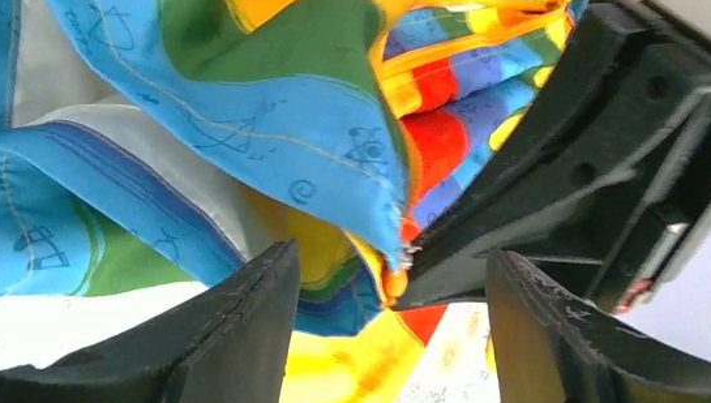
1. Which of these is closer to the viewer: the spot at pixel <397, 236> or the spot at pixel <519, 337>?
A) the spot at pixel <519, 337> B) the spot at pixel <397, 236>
A
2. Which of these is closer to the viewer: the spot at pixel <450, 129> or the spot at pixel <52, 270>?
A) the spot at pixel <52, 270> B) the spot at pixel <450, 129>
A
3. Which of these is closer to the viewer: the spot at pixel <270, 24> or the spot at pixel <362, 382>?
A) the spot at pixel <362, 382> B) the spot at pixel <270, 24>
B
